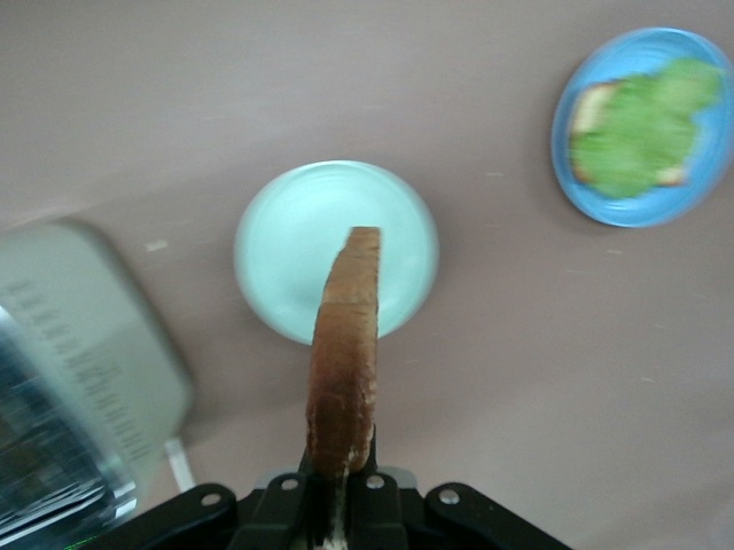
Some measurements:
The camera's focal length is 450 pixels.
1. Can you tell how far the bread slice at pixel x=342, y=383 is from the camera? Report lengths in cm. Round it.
11
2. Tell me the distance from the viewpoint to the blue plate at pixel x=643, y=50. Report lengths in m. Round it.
0.44
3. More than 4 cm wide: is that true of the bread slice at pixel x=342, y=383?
no
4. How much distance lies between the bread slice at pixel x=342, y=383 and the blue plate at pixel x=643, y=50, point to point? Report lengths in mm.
503
